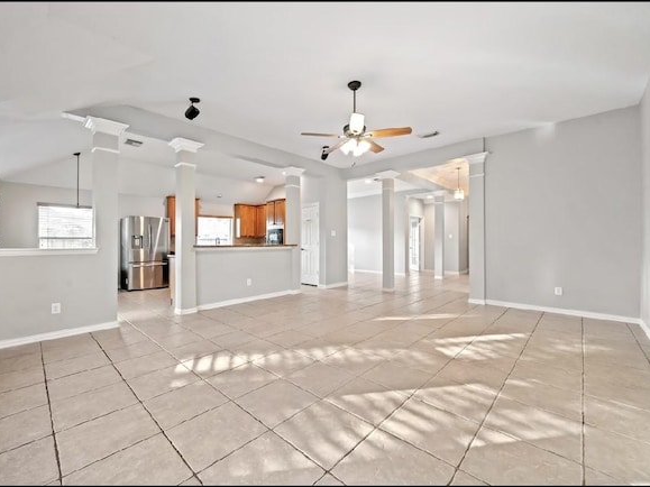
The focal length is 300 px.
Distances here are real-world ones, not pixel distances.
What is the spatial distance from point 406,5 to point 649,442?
118 inches

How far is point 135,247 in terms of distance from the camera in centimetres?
674

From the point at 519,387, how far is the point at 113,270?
14.6 ft

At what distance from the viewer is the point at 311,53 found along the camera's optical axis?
264 cm

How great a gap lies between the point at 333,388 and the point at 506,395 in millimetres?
1220

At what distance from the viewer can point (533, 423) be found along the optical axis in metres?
1.79

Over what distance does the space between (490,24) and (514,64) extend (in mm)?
810

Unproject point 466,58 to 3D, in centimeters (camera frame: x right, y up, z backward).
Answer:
(130, 170, -275)

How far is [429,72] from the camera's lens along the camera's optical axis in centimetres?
300

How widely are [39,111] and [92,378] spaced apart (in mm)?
2796

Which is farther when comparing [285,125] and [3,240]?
[3,240]

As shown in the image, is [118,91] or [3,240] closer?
[118,91]

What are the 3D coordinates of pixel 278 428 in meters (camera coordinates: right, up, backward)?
(-0.27, -1.08, -1.72)

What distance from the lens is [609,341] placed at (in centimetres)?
325

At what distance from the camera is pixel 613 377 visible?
2.41 meters

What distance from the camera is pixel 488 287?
5.09 m

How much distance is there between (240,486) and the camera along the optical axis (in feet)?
4.29

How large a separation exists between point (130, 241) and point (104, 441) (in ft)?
20.2

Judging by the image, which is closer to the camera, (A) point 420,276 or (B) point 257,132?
(B) point 257,132

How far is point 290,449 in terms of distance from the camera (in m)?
1.55

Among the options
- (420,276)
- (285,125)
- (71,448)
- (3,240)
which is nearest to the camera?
(71,448)

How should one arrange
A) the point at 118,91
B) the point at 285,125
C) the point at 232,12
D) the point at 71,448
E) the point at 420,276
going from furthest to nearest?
the point at 420,276 → the point at 285,125 → the point at 118,91 → the point at 232,12 → the point at 71,448

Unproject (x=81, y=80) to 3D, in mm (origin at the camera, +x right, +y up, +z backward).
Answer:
(-2174, 1456, -2599)
